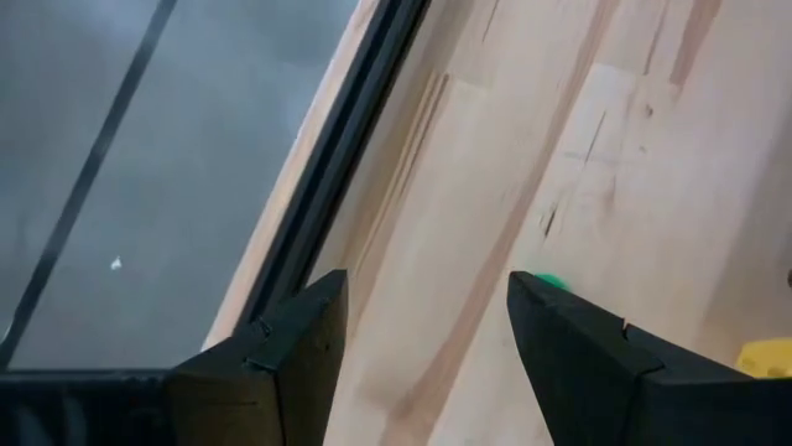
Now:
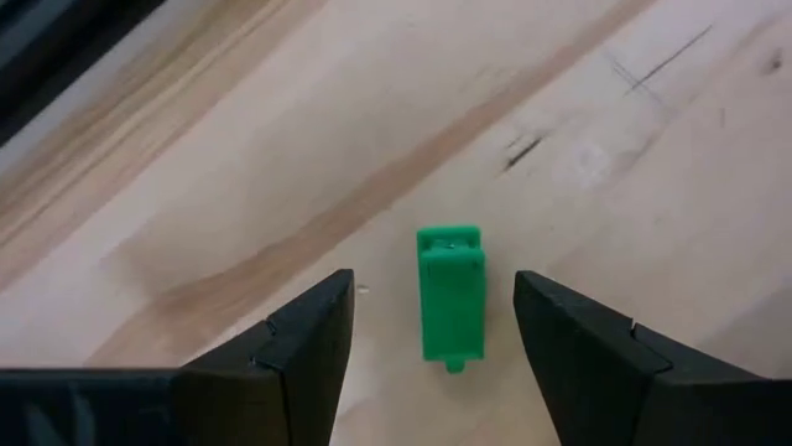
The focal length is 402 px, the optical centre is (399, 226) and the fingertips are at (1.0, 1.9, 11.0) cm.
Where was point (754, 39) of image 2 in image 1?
[632, 104]
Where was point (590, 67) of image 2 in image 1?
[557, 161]
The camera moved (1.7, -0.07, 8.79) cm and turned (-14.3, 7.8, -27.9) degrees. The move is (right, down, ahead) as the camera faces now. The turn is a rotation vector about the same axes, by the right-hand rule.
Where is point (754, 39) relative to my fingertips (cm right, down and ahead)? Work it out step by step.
Same point in image 1: (632, 104)
Lens distortion: small
Without the rotation = (632, 104) rotated by (14.3, -7.8, 27.9) degrees = (631, 118)
Parallax in x = 631 - 754 = -123 px
Pixels from centre = 631 - 399 = 232 px
Depth = (focal length × move right - pixels from centre × move ahead) / parallax = (402 × 1.7 - 232 × 8.79) / (-123) = (683.4 - 2039.28) / (-123) = -1355.88 / (-123) = 11.0 cm
Right of the camera = (x - centre x) × depth / focal length = (754 - 399) × 11.0 / 402 = 9.7 cm
Down from the camera = (y - centre y) × depth / focal length = (39 - 226) × 11.0 / 402 = -5.1 cm
Offset = (right, down, depth) - fingertips = (9.7, -5.1, 11.0) - (1.0, 1.9, 11.0) = (8.7, -7.0, 0.0) cm
Between the fingers? no
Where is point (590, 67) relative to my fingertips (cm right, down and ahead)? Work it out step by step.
Same point in image 1: (557, 161)
Lens distortion: small
Without the rotation = (557, 161) rotated by (14.3, -7.8, 27.9) degrees = (540, 133)
Parallax in y = 133 - 67 = 66 px
Pixels from centre = 133 - 226 = -93 px
Depth = (focal length × move down - pixels from centre × move ahead) / parallax = (402 × (-0.07) - (-93) × 8.79) / 66 = (-28.14 - (-817.47)) / 66 = 789.33 / 66 = 12.0 cm
Right of the camera = (x - centre x) × depth / focal length = (590 - 399) × 12.0 / 402 = 5.7 cm
Down from the camera = (y - centre y) × depth / focal length = (67 - 226) × 12.0 / 402 = -4.7 cm
Offset = (right, down, depth) - fingertips = (5.7, -4.7, 12.0) - (1.0, 1.9, 11.0) = (4.7, -6.6, 1.0) cm
Between the fingers? no
